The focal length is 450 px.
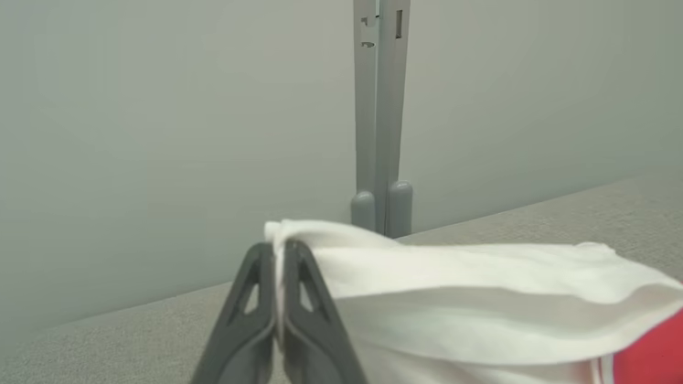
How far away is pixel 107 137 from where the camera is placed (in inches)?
21.50

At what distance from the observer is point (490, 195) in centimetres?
83.0

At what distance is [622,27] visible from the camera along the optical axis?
73.9 cm

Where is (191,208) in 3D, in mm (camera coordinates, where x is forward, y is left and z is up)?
(636, 220, -24)

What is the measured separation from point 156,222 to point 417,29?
1.472 feet

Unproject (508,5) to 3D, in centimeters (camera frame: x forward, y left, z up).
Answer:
(65.9, -21.9, 24.7)

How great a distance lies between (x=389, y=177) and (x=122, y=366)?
0.497 meters

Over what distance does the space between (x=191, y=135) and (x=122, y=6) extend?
6.81 inches

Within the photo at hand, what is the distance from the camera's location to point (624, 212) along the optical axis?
1.607 feet

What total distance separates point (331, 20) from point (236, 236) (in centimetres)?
33.6

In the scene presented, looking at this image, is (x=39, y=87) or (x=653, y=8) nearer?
(x=39, y=87)

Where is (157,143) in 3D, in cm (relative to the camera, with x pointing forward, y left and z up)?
(57.4, 24.4, 6.7)

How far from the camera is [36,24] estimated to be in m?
0.461

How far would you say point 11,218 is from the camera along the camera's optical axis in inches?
21.44

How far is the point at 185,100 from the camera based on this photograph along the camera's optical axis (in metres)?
0.561

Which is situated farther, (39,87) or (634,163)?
(634,163)

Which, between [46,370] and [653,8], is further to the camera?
[653,8]

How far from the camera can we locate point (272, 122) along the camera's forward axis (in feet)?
2.031

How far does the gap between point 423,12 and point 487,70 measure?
0.141 m

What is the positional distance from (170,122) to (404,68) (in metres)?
0.326

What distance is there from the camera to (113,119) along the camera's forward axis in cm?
53.9

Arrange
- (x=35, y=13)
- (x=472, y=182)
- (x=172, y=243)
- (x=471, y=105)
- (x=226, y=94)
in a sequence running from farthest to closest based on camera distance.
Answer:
(x=472, y=182)
(x=471, y=105)
(x=172, y=243)
(x=226, y=94)
(x=35, y=13)

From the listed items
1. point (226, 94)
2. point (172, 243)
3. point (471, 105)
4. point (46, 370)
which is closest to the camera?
point (46, 370)
